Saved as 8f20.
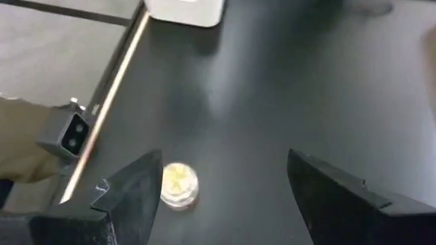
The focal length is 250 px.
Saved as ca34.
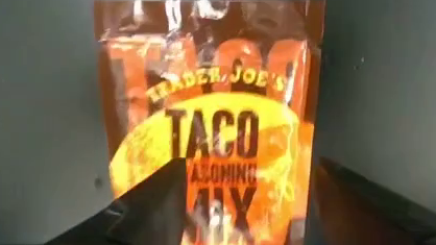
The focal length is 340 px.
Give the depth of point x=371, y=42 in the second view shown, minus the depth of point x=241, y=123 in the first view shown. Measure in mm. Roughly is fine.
-196 millimetres

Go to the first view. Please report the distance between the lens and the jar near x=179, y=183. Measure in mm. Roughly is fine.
231 millimetres

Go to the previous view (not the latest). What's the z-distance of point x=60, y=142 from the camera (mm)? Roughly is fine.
245 millimetres

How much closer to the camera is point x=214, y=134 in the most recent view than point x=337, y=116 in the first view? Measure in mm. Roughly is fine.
234 millimetres

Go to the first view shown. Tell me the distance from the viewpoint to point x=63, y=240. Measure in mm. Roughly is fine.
39 millimetres

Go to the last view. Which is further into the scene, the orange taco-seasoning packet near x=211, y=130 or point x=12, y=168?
Point x=12, y=168

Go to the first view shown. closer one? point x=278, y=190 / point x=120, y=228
Point x=120, y=228

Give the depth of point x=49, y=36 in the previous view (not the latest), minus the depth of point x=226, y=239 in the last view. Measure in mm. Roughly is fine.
1275 millimetres

